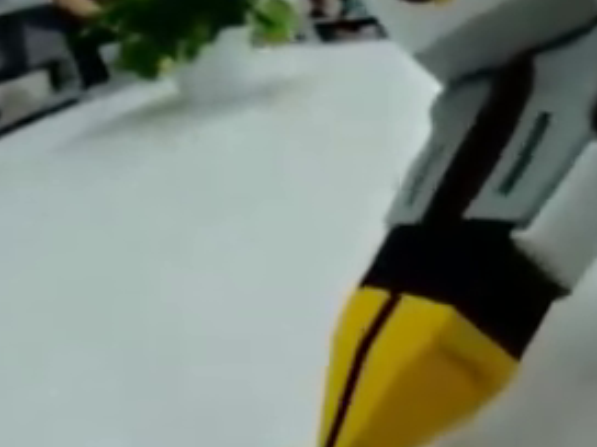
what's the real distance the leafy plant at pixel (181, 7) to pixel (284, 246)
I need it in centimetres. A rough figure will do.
Somewhere around 55 cm.
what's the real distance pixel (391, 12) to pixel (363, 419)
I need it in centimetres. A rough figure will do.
Somewhere around 12 cm.
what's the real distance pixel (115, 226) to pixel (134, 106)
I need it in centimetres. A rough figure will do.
Somewhere around 66 cm.
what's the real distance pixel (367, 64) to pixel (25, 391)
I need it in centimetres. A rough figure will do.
Somewhere around 103 cm.
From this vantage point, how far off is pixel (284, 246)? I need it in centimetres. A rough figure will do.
Somewhere near 29 cm.
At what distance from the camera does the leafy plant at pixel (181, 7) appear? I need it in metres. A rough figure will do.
Its depth is about 0.67 m.
